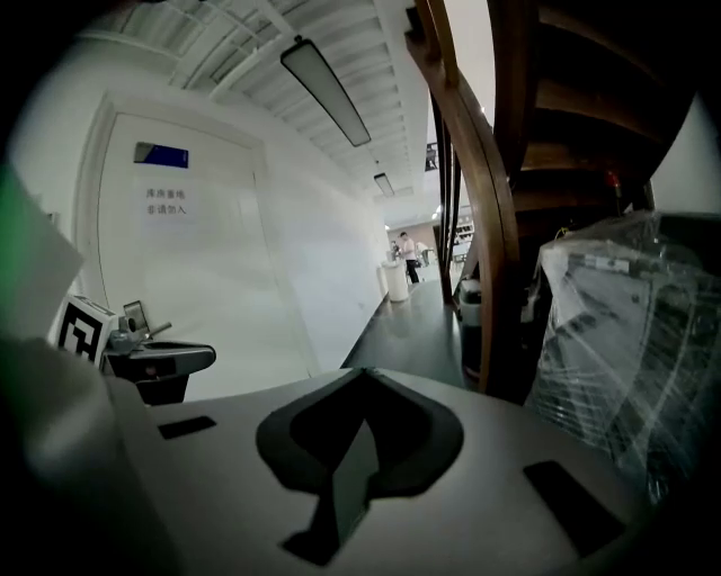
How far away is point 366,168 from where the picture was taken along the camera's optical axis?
2.546 meters

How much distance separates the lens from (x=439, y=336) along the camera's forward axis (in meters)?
1.836

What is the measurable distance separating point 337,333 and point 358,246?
145.7cm

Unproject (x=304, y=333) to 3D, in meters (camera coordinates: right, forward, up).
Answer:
(-0.469, 1.224, -0.353)

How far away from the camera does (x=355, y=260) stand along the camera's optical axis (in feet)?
7.932

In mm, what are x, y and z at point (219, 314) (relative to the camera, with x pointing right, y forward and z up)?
(-701, 657, -130)

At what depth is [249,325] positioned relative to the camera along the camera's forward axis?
0.809 metres

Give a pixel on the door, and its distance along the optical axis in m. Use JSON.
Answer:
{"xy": [214, 281], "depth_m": 0.655}

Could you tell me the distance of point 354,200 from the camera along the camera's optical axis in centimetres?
272.4

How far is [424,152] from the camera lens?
198.2 cm

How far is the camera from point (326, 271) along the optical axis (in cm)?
164.5

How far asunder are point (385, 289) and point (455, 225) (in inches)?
102.25

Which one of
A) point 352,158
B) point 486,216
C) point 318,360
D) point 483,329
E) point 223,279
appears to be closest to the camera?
point 486,216

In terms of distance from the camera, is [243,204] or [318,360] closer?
[243,204]

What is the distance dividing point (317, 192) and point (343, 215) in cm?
60.4

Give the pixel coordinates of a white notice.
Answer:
(167,203)

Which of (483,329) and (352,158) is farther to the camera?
(352,158)

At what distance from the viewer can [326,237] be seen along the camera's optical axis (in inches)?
67.91

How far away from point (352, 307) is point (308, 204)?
126.0 centimetres
